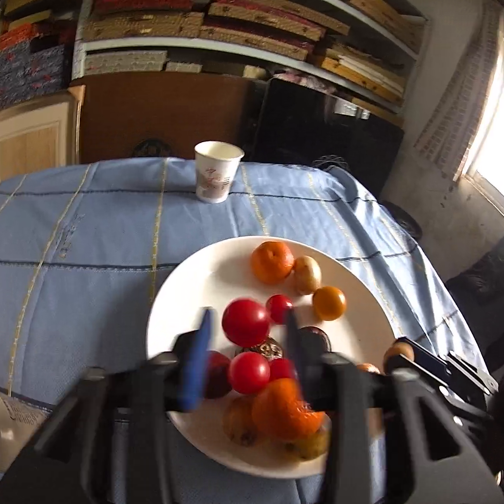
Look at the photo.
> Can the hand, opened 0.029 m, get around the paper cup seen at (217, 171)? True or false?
False.
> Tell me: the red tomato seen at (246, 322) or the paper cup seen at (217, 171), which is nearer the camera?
red tomato
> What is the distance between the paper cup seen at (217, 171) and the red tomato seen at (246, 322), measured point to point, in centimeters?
23.5
